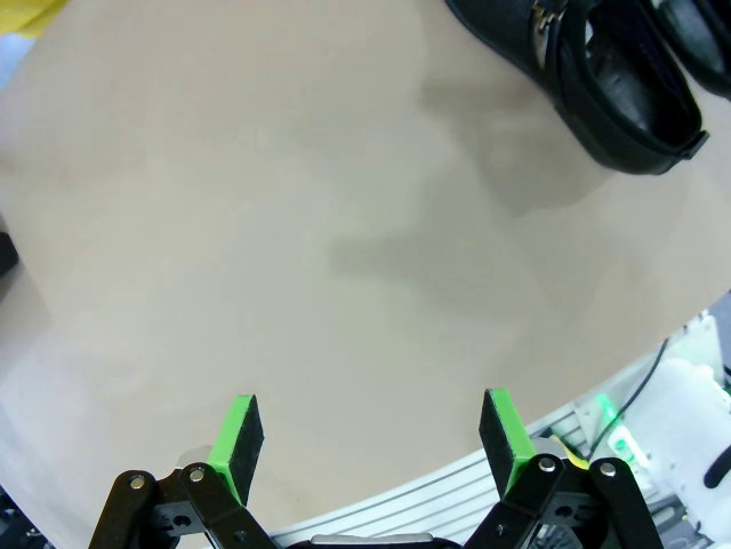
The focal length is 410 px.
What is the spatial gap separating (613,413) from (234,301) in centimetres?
48.0

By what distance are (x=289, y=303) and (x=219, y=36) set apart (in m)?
0.227

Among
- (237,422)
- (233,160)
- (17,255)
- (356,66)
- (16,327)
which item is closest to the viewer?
(237,422)

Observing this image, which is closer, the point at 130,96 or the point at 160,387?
the point at 130,96

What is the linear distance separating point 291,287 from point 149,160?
0.165 meters

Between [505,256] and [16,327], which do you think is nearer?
[505,256]

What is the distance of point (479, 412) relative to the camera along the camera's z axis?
342 mm

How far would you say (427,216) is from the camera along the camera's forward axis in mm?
303

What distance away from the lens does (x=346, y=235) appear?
31.1cm

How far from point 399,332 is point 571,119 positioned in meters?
0.209

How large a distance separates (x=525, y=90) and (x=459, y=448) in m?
0.309

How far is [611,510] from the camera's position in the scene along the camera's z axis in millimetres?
70

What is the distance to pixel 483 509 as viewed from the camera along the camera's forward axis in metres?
0.534

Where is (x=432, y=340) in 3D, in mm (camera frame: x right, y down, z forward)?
(54, 46, 328)

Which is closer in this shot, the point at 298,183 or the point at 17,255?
the point at 298,183

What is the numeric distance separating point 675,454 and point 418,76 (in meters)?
0.464

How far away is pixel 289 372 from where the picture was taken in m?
0.347

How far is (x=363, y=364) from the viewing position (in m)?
0.338

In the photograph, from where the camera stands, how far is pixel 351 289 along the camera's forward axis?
12.70 inches

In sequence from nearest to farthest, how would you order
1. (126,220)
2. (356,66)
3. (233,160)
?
(356,66) → (233,160) → (126,220)

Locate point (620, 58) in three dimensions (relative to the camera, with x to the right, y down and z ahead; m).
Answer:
(0.169, -0.148, 0.209)

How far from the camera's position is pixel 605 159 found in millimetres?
257

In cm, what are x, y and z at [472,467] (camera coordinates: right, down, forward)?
(14.6, 25.1, 51.5)
